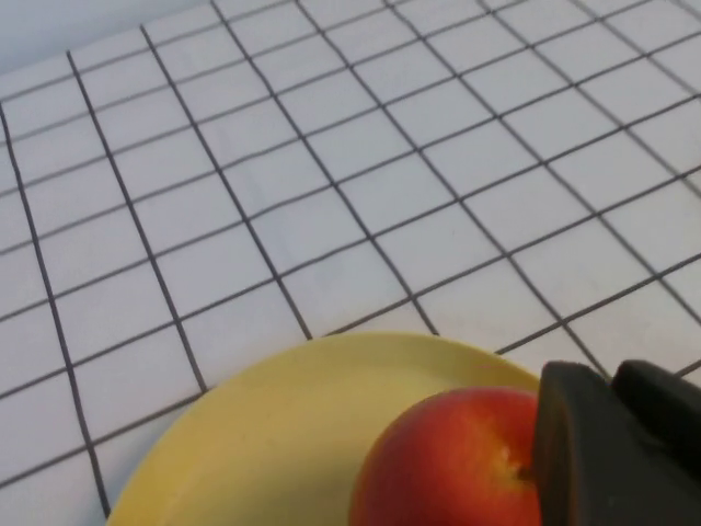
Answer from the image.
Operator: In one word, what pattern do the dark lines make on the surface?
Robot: Grid
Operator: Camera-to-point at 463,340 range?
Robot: 27 cm
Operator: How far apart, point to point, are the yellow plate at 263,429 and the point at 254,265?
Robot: 8 cm
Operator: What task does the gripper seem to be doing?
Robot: It seems to be picking up or placing a round red item on a plate.
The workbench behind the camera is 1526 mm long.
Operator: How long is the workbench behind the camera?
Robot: The workbench behind the camera is 1526 mm long.
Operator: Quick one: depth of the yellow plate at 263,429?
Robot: 25 cm
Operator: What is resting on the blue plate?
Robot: The plate is yellow, not blue.
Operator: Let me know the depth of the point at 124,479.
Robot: 25 cm
